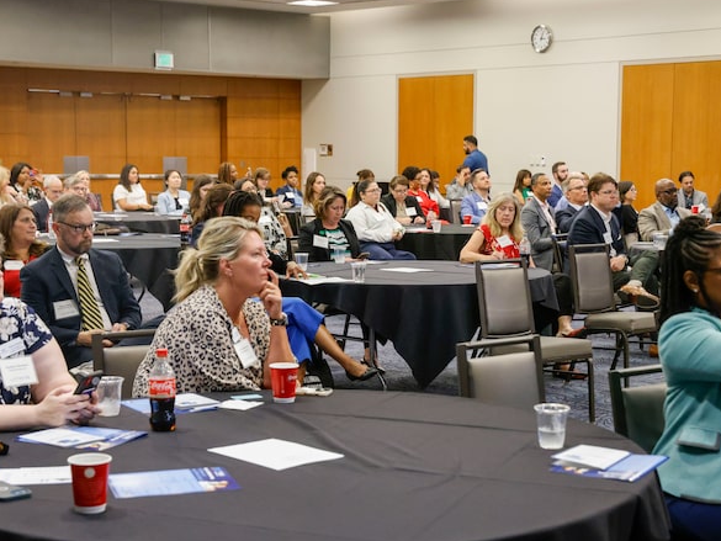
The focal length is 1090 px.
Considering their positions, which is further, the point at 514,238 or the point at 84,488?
the point at 514,238

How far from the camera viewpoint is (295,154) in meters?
21.2

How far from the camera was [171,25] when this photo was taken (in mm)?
18407

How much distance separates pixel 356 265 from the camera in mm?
6923

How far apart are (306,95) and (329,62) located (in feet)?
3.23

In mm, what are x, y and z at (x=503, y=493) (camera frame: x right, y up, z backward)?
(322, -502, -2437)

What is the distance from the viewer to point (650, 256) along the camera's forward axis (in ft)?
28.4

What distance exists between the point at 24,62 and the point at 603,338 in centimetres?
1136

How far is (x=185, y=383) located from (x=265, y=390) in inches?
10.4

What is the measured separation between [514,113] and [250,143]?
558 centimetres

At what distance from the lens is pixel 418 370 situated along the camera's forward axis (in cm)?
675

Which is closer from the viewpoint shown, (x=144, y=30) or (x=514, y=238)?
(x=514, y=238)

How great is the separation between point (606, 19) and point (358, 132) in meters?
5.51

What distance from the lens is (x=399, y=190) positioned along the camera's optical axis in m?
12.5

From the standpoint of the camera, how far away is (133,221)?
12.2 meters

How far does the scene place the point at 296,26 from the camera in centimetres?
1959

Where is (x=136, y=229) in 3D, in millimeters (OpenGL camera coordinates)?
(-2441, 441, -12016)

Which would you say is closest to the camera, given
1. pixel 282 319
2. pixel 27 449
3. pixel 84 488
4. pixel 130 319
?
pixel 84 488

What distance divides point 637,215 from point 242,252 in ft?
26.3

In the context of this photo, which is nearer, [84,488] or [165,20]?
[84,488]

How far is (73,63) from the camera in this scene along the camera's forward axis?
17584mm

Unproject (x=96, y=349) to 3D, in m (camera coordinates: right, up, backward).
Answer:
(-0.91, -0.27, -3.80)

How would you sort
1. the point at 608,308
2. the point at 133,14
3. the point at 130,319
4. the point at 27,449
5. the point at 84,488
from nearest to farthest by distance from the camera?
the point at 84,488 < the point at 27,449 < the point at 130,319 < the point at 608,308 < the point at 133,14
